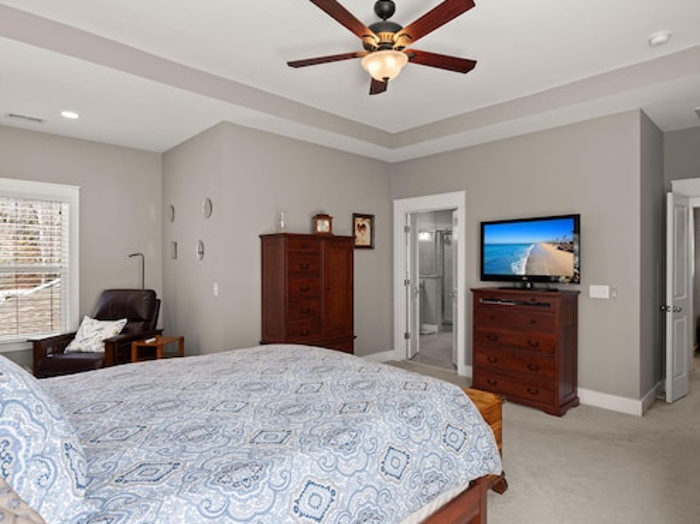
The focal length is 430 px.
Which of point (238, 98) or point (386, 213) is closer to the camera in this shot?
point (238, 98)

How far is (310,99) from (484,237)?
2.26 metres

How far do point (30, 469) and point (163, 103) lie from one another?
3435 millimetres

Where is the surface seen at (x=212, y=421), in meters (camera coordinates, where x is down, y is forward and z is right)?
(0.58, 1.57, -0.49)

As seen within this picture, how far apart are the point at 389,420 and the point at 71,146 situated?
4743mm

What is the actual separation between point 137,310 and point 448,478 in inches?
152

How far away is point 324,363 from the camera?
2378 mm

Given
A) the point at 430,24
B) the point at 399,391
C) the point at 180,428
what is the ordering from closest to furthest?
the point at 180,428 → the point at 399,391 → the point at 430,24

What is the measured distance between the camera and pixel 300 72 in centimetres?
359

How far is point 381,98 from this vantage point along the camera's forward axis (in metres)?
4.06

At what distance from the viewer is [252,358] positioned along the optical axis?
102 inches

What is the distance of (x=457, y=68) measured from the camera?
265cm

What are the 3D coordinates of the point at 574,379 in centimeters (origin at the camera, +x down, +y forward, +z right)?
(110, 395, 212)

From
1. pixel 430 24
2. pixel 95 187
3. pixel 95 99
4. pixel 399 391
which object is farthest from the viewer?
pixel 95 187

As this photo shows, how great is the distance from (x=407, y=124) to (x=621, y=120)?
2057mm

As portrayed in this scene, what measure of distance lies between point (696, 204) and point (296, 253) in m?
4.01

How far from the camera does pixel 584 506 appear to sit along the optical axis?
2285 mm

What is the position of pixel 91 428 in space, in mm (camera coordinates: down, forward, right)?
(572, 1513, -881)

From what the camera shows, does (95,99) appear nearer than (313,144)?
Yes

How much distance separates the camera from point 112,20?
2898 millimetres

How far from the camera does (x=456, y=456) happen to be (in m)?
1.74

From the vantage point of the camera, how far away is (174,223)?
16.5 feet
